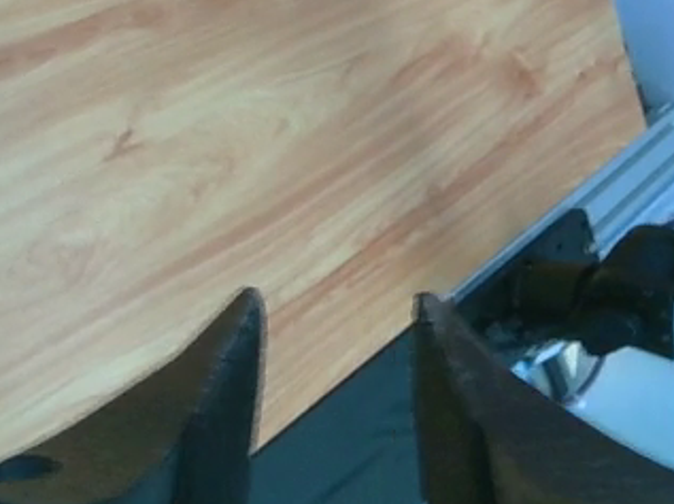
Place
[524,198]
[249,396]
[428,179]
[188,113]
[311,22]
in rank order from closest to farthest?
[249,396] < [188,113] < [311,22] < [428,179] < [524,198]

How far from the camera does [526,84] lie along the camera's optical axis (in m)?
0.68

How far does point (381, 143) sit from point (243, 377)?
46.1 centimetres

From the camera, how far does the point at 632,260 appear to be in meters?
0.57

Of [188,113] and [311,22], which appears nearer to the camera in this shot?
[188,113]

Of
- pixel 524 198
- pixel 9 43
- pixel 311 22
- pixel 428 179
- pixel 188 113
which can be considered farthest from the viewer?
pixel 524 198

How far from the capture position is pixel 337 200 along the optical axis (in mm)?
554

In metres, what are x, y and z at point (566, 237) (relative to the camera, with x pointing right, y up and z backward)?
(0.197, 0.013, -0.710)

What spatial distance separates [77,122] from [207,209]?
0.09 metres

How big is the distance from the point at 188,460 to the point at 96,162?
15.10 inches

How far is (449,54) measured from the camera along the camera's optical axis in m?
0.62

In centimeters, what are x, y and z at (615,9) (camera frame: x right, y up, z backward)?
(26.3, 22.9, -76.7)

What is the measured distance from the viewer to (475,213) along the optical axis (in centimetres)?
64.1

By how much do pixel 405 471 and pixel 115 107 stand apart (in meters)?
0.32

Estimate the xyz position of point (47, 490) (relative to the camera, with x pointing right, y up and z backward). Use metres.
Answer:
(-0.022, -0.018, -0.065)

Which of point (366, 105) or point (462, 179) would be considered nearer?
point (366, 105)

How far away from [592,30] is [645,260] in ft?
0.88

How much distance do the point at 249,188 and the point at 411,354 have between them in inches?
6.96

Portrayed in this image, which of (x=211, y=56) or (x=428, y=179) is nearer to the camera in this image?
(x=211, y=56)

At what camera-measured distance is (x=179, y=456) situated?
0.08 m

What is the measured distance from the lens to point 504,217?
664 mm

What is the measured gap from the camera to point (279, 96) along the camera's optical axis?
52.1cm

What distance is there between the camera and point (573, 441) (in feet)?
0.28
